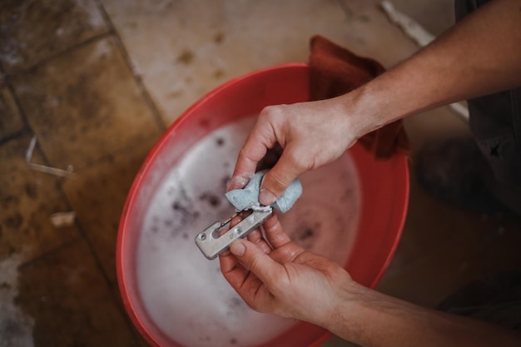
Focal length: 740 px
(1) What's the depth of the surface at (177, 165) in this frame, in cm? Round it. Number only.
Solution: 107
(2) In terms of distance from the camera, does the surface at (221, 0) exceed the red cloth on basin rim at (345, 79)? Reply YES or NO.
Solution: YES
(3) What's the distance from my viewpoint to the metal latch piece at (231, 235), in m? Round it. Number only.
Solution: 0.88
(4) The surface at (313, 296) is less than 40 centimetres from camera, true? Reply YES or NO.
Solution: NO
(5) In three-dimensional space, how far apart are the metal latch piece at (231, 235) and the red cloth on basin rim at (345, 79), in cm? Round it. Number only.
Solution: 28
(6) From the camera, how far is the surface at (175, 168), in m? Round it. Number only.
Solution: 1.07
